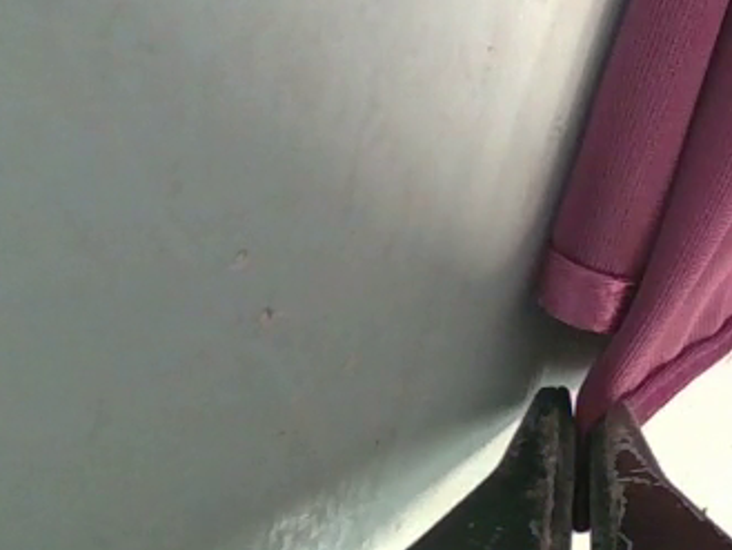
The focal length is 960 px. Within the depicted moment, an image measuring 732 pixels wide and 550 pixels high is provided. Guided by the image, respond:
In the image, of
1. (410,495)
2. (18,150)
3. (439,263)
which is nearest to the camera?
(18,150)

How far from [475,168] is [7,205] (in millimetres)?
52

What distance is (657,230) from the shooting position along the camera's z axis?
127mm

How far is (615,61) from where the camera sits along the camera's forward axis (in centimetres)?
11.6

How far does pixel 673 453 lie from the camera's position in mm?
236

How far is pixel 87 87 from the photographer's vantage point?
69 mm

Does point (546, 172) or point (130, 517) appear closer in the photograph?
point (130, 517)

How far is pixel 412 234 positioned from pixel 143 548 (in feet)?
0.13

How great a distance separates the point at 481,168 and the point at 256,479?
4.1cm

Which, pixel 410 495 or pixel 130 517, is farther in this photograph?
pixel 410 495

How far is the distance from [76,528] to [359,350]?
3.3cm

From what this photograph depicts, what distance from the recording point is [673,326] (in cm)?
14.0

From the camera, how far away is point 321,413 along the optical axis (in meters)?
0.11

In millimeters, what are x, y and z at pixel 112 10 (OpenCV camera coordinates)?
(-16, -17, 67)

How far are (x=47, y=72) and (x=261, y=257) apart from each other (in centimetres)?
2.7

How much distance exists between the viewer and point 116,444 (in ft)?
0.28

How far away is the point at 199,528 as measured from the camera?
101 millimetres

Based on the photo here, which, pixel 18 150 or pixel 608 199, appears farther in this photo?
pixel 608 199

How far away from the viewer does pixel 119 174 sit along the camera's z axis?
74 mm

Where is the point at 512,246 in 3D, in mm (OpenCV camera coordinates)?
(19, -4, 121)

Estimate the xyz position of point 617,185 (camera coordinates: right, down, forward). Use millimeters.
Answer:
(33, -12, 121)

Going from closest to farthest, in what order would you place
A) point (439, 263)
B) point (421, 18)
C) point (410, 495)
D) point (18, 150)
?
1. point (18, 150)
2. point (421, 18)
3. point (439, 263)
4. point (410, 495)

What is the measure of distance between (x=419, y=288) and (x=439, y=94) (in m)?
0.02
